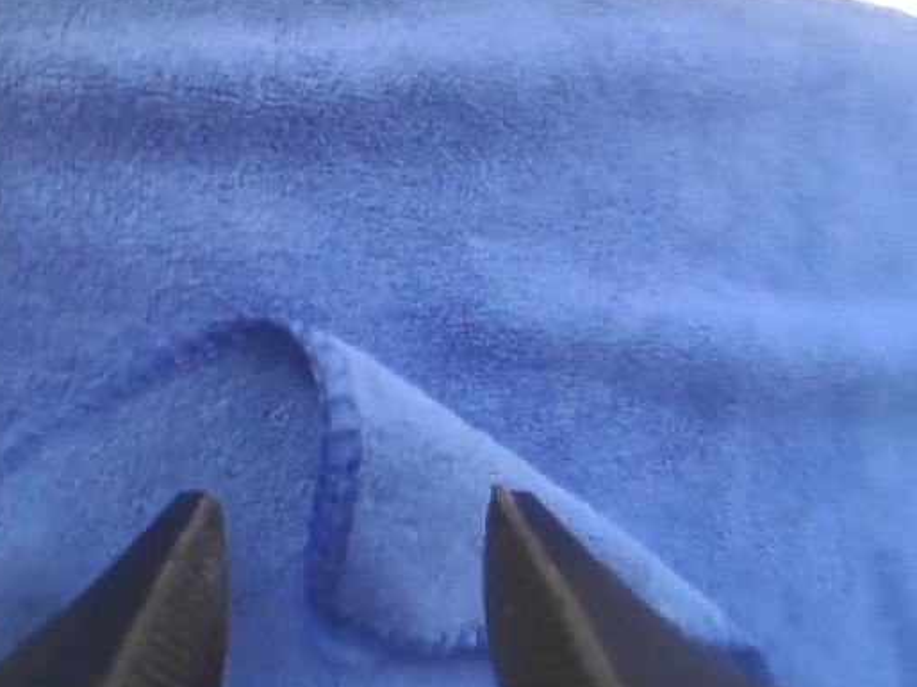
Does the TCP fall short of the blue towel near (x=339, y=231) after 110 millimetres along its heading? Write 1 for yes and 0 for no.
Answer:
0
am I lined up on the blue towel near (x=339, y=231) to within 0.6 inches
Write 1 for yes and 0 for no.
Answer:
0
